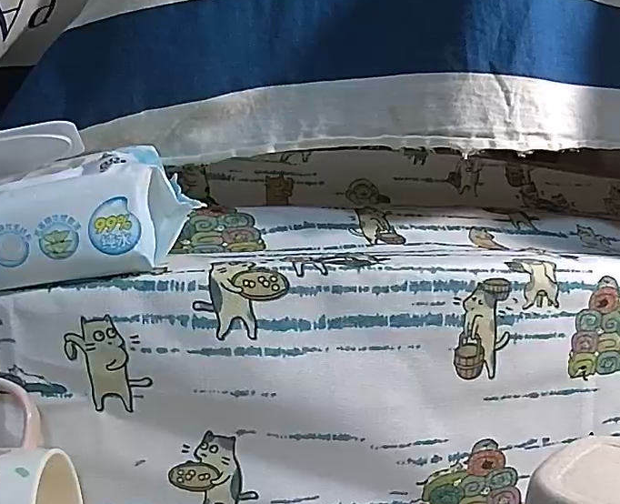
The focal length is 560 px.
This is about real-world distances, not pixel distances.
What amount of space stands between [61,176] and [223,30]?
0.436 feet

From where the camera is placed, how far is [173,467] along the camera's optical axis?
10.63 inches

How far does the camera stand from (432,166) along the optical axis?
45.5cm

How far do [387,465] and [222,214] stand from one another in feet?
0.635

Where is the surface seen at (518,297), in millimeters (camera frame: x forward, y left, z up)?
(300, -118, -22)

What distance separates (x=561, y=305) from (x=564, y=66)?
161mm

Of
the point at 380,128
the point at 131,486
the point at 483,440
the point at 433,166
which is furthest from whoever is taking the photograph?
the point at 433,166

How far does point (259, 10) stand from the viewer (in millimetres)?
315

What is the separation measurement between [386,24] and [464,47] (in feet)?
0.161

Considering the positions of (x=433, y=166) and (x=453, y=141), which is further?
(x=433, y=166)

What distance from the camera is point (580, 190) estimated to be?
19.21 inches

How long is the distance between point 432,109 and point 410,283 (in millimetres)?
110

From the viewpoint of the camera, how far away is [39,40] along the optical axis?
1.031 feet

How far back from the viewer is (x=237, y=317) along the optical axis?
268 mm

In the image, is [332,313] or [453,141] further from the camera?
[453,141]

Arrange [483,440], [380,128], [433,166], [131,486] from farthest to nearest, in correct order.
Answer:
[433,166], [380,128], [483,440], [131,486]

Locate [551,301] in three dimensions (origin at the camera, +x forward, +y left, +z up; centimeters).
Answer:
(30.6, -14.1, -2.5)

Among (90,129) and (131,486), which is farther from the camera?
(90,129)

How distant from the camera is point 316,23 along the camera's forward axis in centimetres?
33.0

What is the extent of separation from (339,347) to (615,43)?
0.995 ft

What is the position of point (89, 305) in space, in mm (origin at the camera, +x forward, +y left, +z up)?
(253, 105, -23)

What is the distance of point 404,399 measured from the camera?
28.8 cm

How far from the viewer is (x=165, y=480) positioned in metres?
0.269
